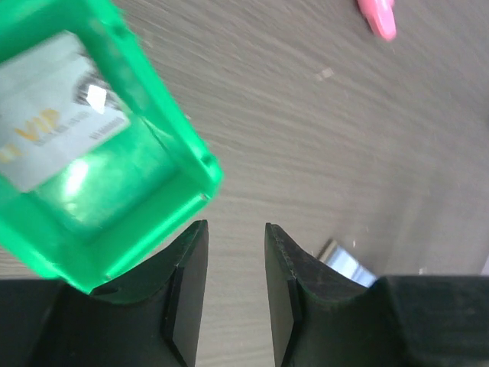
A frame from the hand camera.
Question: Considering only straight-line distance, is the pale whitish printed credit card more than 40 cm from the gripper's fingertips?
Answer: Nope.

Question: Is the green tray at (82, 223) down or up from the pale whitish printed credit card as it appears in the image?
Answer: down

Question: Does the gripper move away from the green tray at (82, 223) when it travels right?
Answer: Yep.

